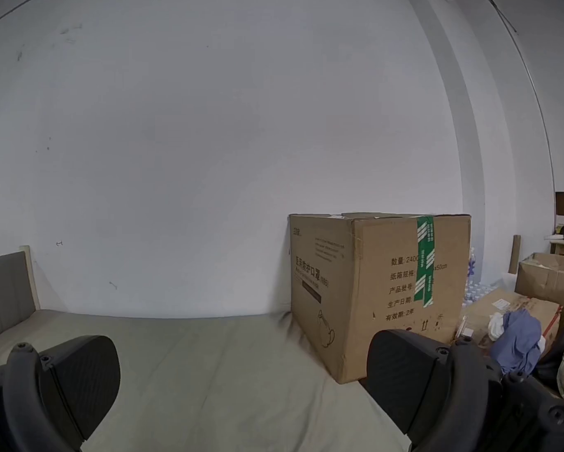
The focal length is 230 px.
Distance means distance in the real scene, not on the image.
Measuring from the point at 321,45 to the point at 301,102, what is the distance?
0.459 meters

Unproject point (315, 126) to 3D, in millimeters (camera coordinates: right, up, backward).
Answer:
(189, 526, -1178)

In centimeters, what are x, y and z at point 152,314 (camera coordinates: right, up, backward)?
(-65.4, -47.0, -102.8)

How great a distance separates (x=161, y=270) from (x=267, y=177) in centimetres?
70.0

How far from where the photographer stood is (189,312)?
1.076 meters

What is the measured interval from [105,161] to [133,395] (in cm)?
106.0

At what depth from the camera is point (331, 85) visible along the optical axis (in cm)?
118.5

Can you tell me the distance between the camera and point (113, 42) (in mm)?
848

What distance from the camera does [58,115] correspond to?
2.643 feet

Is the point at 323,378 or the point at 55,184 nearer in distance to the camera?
the point at 323,378

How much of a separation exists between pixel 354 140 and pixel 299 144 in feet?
1.116

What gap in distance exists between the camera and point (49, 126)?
2.609ft

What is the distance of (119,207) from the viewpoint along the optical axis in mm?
961

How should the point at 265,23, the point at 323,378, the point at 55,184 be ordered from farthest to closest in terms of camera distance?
the point at 265,23 > the point at 55,184 > the point at 323,378

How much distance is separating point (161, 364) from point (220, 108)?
1158 mm

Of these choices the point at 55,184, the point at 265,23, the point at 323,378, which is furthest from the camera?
the point at 265,23

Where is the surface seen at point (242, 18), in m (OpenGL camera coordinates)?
(-0.187, 1.244, -1.028)

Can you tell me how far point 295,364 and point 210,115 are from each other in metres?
1.152

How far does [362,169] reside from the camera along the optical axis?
1263 mm

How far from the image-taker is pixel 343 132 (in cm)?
122.0

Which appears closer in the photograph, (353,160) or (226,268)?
(226,268)

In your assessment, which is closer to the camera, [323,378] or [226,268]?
[323,378]

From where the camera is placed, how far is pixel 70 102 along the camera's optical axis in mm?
823
